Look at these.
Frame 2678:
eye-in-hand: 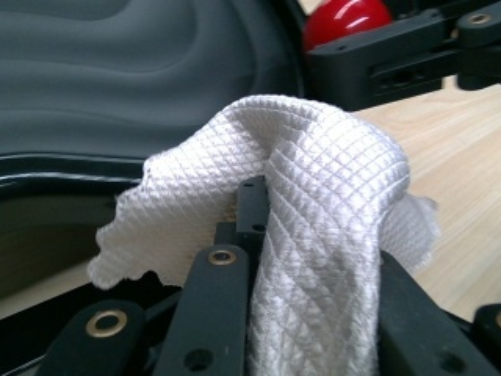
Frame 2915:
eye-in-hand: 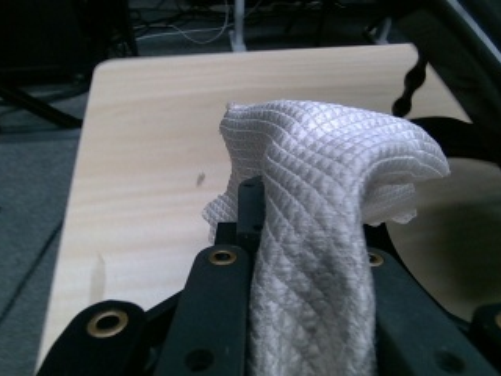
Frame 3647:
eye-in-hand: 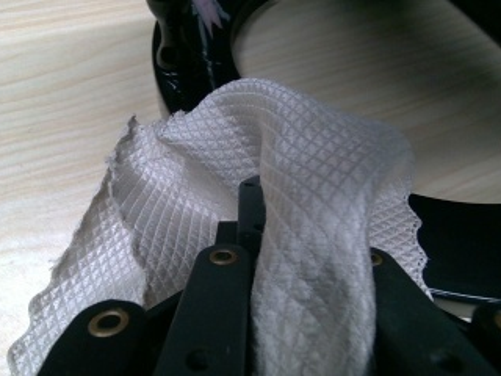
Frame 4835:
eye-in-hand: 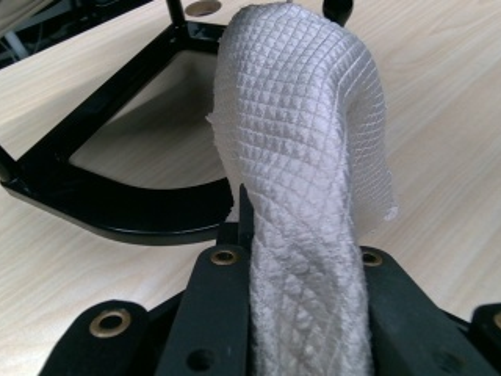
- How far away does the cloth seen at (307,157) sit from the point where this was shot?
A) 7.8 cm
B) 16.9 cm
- A) 7.8 cm
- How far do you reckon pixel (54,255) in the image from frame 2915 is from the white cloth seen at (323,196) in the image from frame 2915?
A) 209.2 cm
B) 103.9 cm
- B) 103.9 cm
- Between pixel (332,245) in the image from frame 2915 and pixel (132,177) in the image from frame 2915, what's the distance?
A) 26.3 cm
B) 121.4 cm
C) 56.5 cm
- A) 26.3 cm
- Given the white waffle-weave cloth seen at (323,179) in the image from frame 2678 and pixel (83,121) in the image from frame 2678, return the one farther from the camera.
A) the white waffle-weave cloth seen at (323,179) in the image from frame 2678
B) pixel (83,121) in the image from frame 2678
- B) pixel (83,121) in the image from frame 2678
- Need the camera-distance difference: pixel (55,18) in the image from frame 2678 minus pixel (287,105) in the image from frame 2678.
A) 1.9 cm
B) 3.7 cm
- B) 3.7 cm
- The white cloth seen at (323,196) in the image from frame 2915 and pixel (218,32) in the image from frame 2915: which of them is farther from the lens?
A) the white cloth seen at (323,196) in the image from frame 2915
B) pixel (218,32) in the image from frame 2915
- B) pixel (218,32) in the image from frame 2915
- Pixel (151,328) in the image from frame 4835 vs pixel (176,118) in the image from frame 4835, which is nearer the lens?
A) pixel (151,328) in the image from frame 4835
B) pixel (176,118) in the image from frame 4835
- A) pixel (151,328) in the image from frame 4835
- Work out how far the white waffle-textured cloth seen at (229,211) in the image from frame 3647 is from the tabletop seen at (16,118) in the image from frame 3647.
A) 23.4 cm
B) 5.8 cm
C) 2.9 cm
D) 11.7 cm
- D) 11.7 cm
